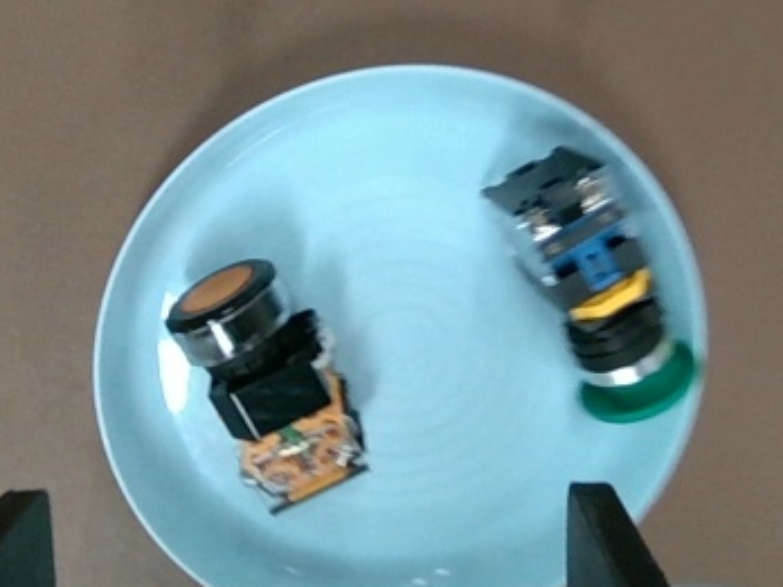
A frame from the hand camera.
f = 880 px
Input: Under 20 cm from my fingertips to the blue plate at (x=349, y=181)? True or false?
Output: true
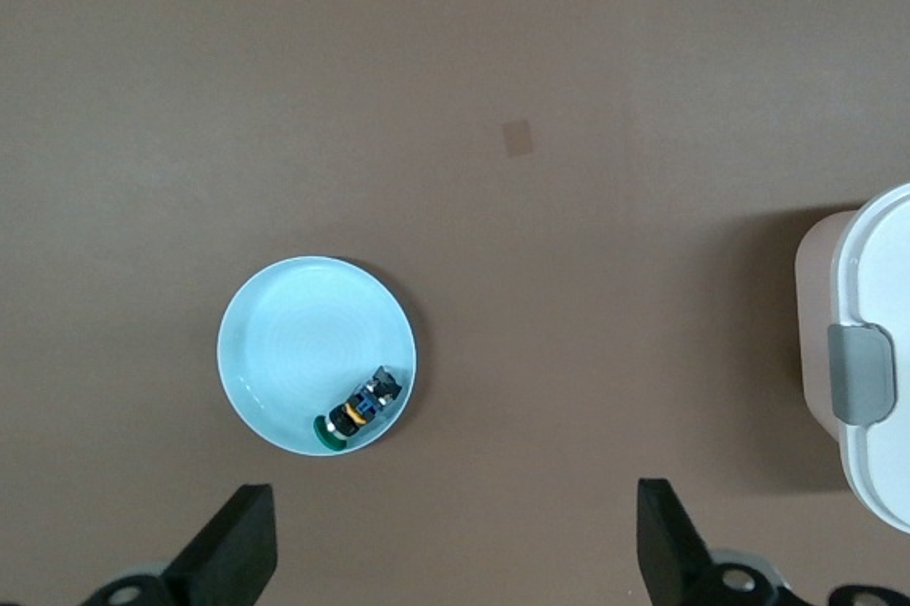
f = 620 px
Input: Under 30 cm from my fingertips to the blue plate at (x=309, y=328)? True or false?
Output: false
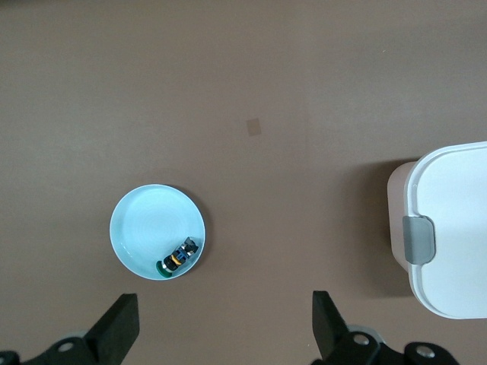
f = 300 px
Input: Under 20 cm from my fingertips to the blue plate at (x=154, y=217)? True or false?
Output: false
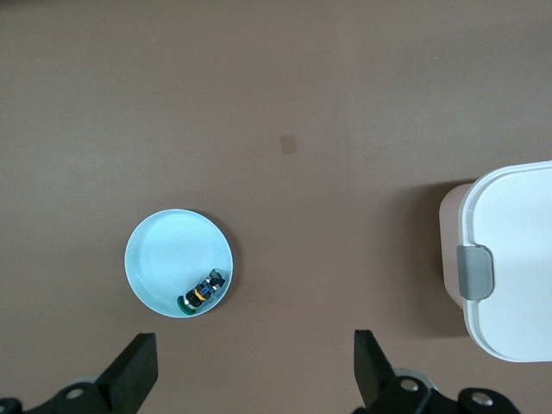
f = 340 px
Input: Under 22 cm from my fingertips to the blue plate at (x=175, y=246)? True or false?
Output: false
